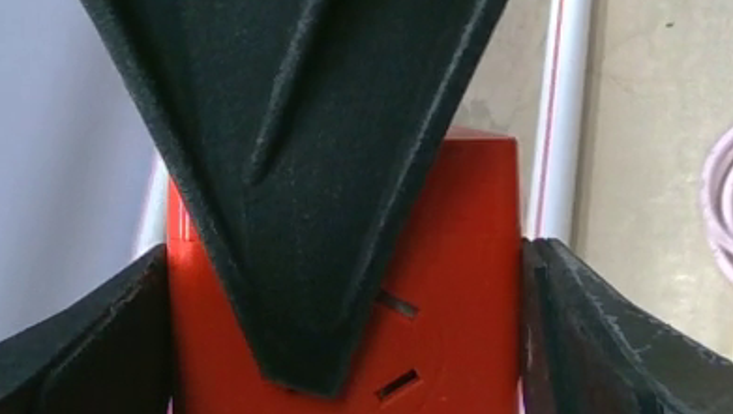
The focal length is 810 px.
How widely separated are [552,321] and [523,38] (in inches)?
16.42

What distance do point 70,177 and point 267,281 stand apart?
0.602m

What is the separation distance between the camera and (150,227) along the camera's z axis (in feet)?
2.319

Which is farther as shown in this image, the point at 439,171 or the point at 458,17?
the point at 439,171

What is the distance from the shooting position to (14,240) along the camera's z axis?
64.9 centimetres

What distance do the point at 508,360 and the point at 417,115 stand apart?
48 millimetres

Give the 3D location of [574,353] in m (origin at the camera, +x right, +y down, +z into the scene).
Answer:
(0.030, 0.020, 0.115)

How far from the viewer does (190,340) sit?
5.22 inches

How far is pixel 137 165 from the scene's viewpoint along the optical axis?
0.725 meters

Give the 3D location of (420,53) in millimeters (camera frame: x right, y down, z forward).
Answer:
(8, -22, 112)

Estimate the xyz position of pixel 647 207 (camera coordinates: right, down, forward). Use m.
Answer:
(0.156, 0.000, 0.441)

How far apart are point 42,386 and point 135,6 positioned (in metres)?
0.052

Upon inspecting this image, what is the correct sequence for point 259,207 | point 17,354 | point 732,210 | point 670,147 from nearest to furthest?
point 17,354 → point 259,207 → point 732,210 → point 670,147

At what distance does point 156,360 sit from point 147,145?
0.631m

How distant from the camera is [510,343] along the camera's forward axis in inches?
5.41

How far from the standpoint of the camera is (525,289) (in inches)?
5.39

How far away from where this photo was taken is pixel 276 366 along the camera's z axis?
0.424 ft

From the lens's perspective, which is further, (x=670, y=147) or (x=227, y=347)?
(x=670, y=147)

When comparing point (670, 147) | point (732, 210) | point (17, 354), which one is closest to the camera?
point (17, 354)

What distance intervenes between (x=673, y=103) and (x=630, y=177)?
48 millimetres

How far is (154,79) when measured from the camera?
114 mm

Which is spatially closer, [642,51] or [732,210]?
[732,210]

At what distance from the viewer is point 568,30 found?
18.44 inches
